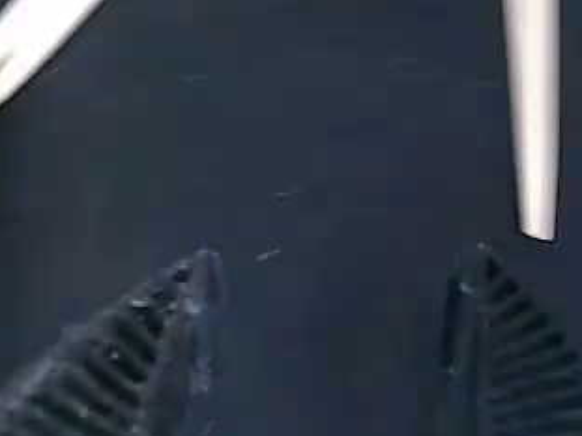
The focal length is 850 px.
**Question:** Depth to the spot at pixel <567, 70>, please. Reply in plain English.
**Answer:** The depth is 25.0cm.

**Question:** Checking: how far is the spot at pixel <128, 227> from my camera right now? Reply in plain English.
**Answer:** Somewhere near 22.4cm.

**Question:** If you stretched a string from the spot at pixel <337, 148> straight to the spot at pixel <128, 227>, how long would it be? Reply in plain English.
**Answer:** About 6.1cm.

